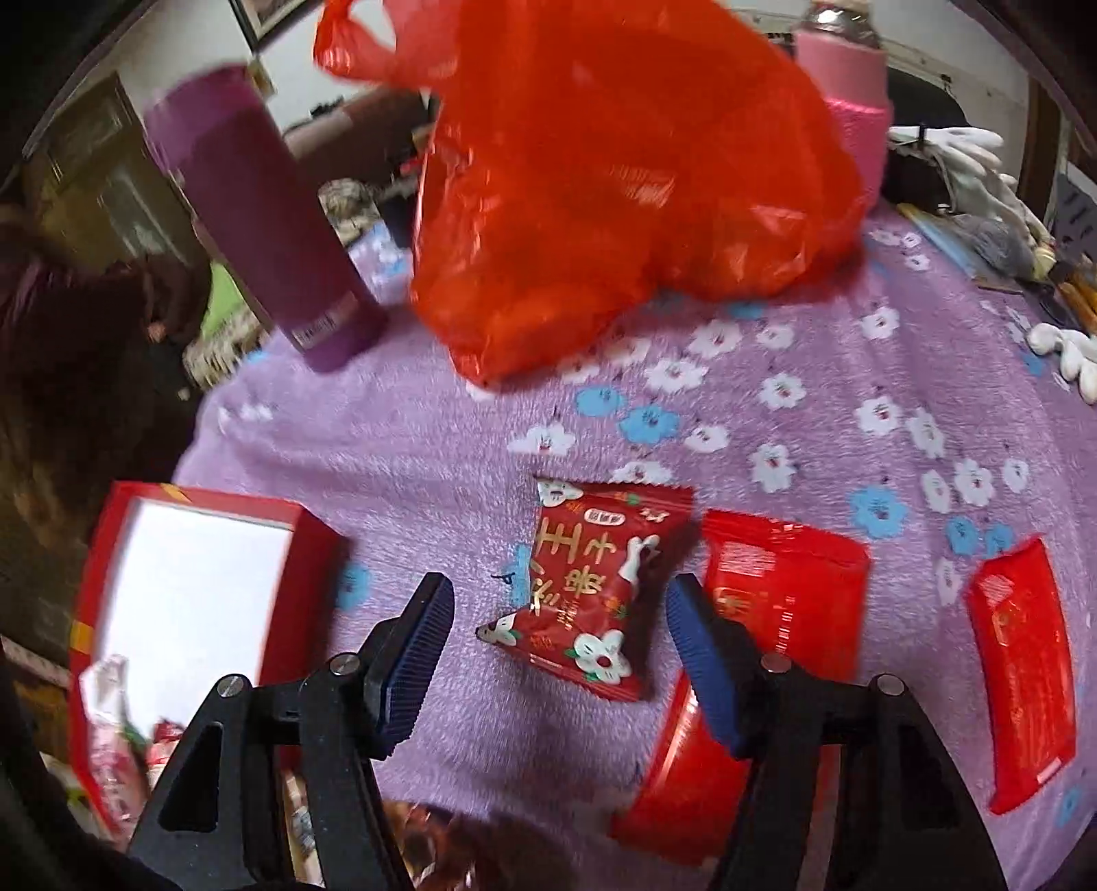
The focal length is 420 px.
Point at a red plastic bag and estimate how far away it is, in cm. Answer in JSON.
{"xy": [618, 149], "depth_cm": 12.9}
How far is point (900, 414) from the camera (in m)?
0.127
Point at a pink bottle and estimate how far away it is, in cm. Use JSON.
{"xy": [268, 233], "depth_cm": 15.6}
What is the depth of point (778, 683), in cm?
6.6
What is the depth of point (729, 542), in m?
0.120
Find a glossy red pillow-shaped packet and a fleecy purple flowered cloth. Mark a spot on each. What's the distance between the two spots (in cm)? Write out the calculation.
Glossy red pillow-shaped packet: at (600, 539), depth: about 12.0 cm
Fleecy purple flowered cloth: at (885, 406), depth: about 13.2 cm
Offset across the image: about 12.8 cm
Depth offset = 13.2 - 12.0 = 1.2 cm
Straight-line distance = sqrt(offset across the image^2 + depth offset^2) = sqrt(12.8^2 + 1.2^2) = 12.9 cm
